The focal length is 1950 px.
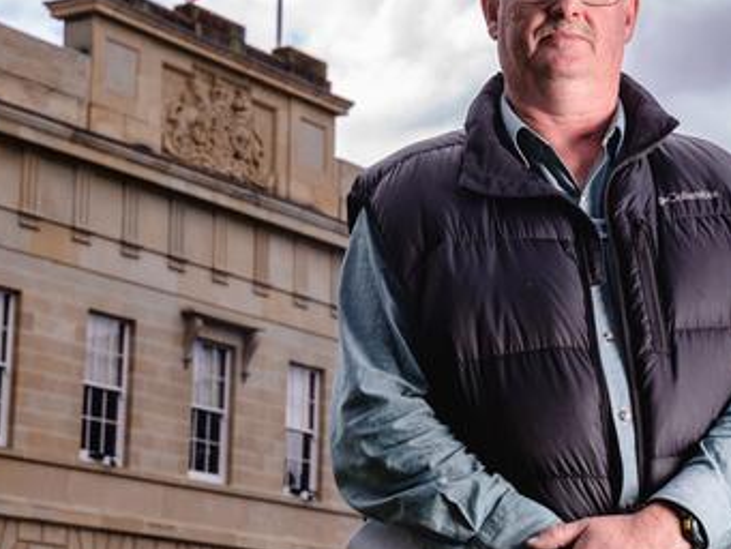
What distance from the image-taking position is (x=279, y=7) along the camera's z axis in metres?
38.0

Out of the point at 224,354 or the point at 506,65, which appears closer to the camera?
the point at 506,65

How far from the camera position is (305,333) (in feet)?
125

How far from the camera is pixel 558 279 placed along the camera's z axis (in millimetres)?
3490

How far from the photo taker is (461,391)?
3489 millimetres

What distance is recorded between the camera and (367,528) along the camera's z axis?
3601 mm

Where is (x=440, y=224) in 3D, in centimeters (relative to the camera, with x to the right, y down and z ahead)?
(14, -9, 362)

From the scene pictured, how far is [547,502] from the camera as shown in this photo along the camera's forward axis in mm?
3377

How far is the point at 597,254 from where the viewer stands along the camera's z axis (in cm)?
354

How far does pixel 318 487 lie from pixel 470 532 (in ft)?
115

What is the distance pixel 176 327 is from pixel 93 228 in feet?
8.91

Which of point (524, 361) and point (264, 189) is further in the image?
point (264, 189)

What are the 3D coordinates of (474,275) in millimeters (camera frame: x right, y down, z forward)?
(197, 2, 3522)

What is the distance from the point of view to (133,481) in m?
33.4

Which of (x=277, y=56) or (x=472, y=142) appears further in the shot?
(x=277, y=56)

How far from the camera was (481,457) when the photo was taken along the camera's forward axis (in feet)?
11.4

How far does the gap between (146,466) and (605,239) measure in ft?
100

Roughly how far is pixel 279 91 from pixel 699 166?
34290 millimetres

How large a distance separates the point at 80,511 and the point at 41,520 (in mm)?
873

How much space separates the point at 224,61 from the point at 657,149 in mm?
32807

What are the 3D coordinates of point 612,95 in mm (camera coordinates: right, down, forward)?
(481, -350, 3791)
